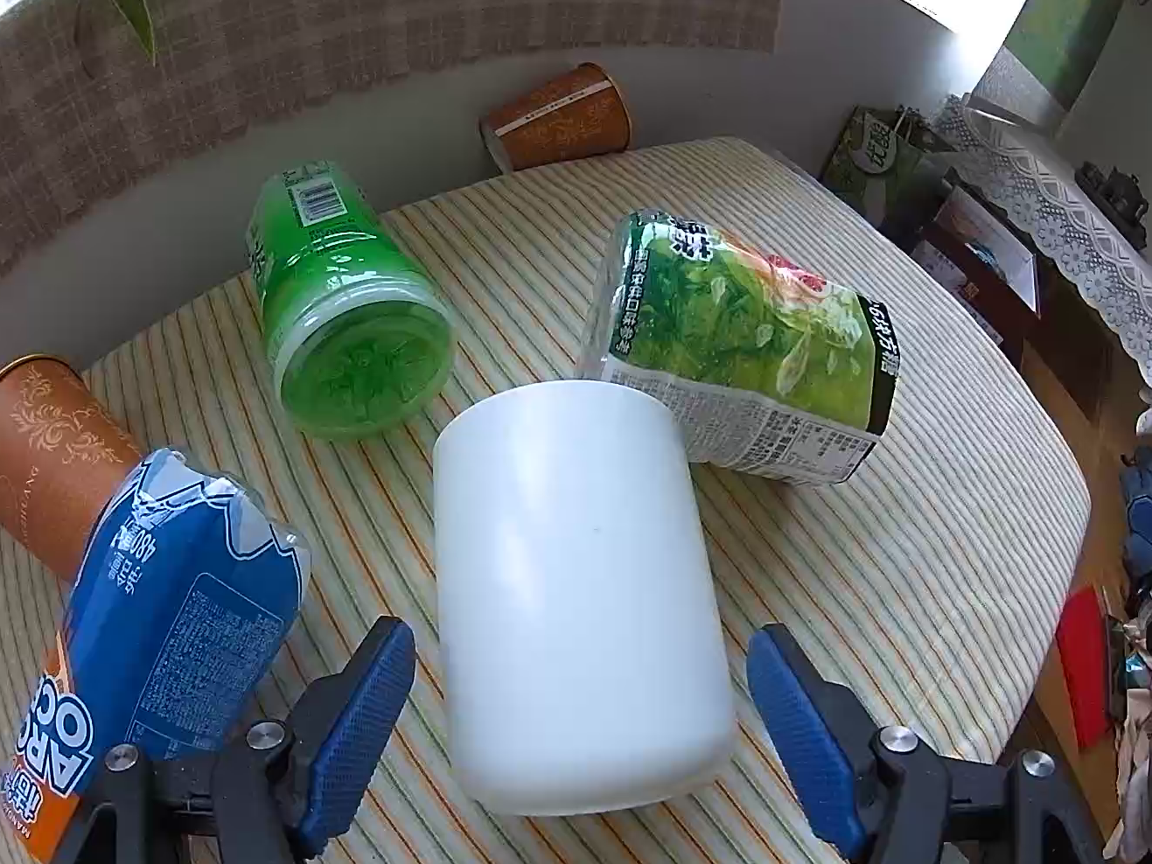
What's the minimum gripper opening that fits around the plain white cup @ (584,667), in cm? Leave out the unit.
6.2
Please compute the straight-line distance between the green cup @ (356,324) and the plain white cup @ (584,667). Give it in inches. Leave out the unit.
4.6
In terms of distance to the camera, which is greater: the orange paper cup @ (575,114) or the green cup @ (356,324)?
orange paper cup
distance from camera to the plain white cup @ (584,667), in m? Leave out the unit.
0.100
